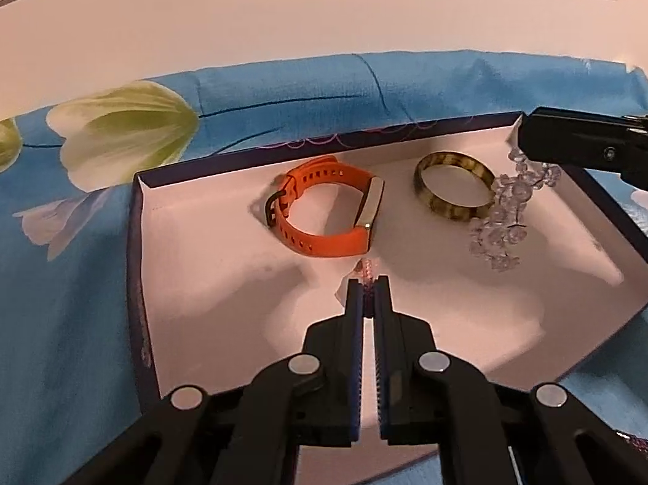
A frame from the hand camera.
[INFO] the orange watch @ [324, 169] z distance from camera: 23.8 cm.
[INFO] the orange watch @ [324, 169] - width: 5.9 cm.
